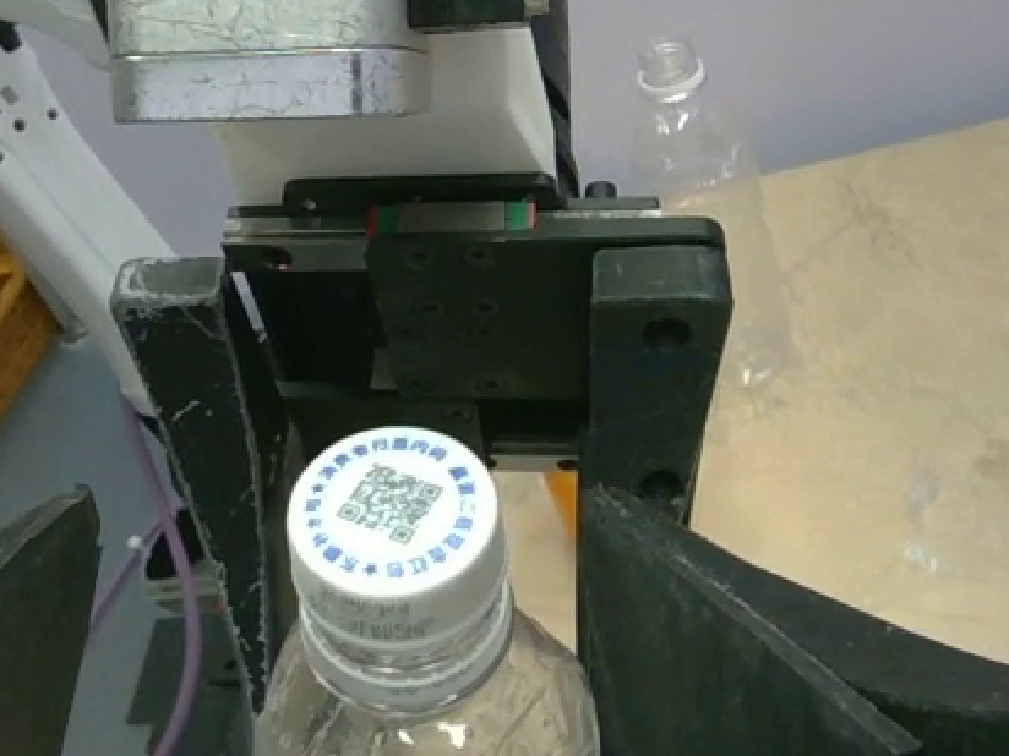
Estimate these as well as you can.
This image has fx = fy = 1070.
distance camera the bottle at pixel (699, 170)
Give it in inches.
20.9 in.
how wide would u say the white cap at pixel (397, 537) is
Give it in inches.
1.1 in.
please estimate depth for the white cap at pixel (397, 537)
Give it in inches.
5.4 in.
